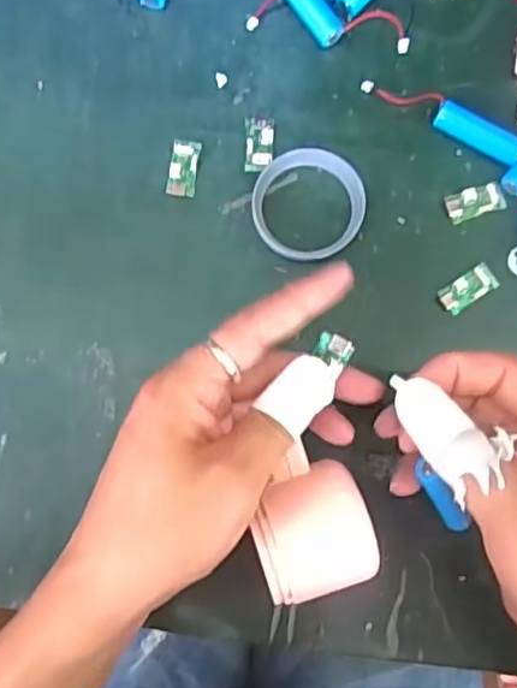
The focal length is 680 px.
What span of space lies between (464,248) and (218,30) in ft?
0.59

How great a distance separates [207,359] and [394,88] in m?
0.20

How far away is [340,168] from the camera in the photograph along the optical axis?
36.8 centimetres

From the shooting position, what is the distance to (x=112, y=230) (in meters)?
0.37

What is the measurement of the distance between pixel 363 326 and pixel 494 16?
18.4 centimetres

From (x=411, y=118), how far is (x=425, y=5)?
0.210 ft

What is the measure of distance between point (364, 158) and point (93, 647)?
0.28m

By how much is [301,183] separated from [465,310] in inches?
4.35

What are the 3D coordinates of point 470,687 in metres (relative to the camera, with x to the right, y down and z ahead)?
(0.135, 0.219, 0.437)

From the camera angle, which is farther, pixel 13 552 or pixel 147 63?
pixel 147 63

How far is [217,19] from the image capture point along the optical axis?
0.38 meters

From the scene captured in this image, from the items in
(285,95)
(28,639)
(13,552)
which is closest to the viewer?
(28,639)

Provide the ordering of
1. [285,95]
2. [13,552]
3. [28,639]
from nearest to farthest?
[28,639]
[13,552]
[285,95]

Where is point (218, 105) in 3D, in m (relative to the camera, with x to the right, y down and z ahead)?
(-0.022, -0.130, 0.376)

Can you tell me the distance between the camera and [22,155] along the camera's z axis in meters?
0.37

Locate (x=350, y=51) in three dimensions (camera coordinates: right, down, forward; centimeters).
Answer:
(5.0, -15.9, 38.2)

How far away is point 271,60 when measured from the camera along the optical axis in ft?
1.25

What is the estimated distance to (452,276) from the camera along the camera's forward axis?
0.37 meters

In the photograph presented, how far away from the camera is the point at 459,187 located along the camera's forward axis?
14.72 inches

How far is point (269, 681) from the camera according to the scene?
474 mm

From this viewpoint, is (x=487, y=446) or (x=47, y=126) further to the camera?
(x=47, y=126)

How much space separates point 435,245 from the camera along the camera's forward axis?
37.2 cm

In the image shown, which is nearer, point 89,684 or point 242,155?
point 89,684
